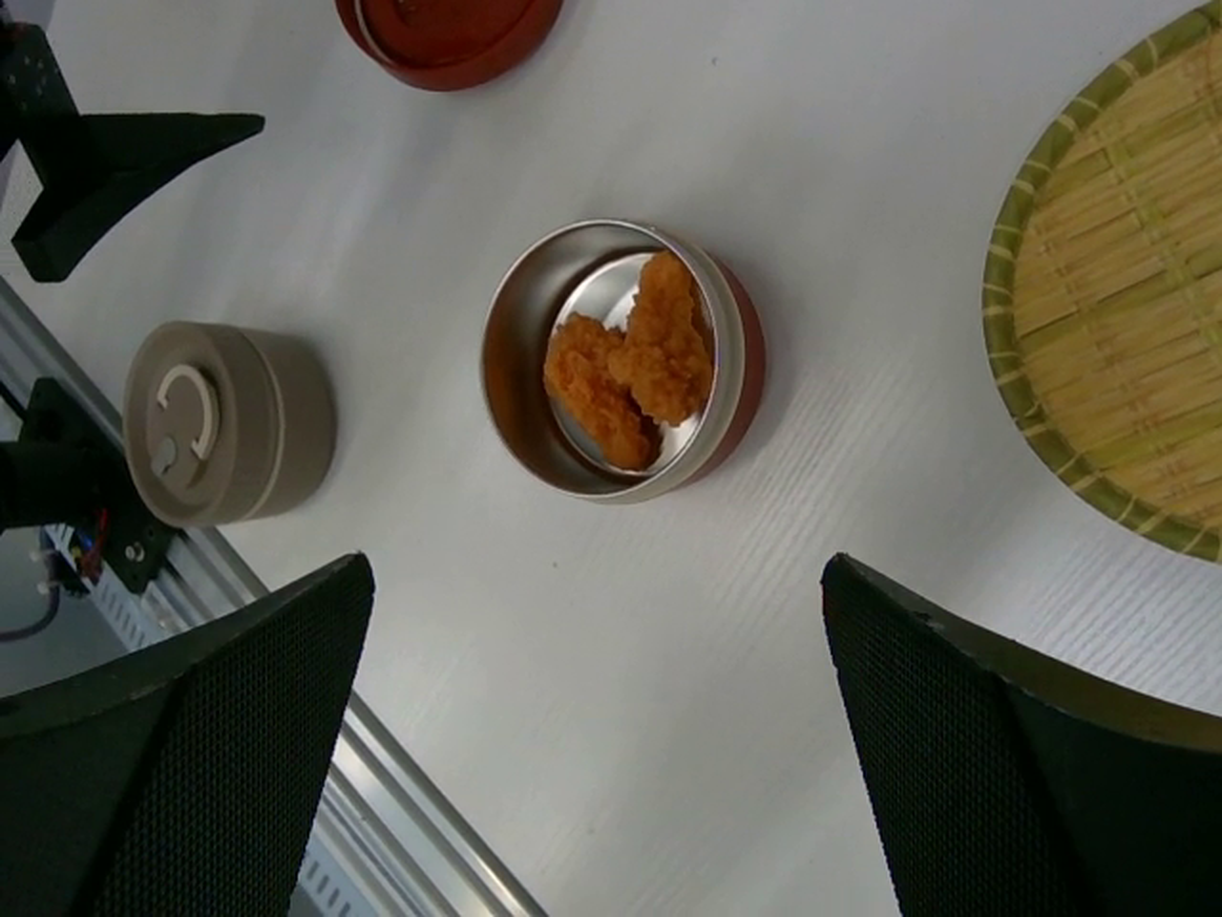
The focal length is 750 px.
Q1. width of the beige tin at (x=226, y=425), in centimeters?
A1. The beige tin at (x=226, y=425): about 12.9 centimeters.

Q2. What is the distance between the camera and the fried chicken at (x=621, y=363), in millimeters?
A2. It's roughly 296 millimeters from the lens.

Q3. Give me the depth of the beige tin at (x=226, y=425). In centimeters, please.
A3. The depth is 39.8 centimeters.

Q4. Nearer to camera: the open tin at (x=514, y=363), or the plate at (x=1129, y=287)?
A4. The plate, it seems.

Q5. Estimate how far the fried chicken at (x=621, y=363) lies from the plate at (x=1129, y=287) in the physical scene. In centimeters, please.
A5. ~17.6 centimeters

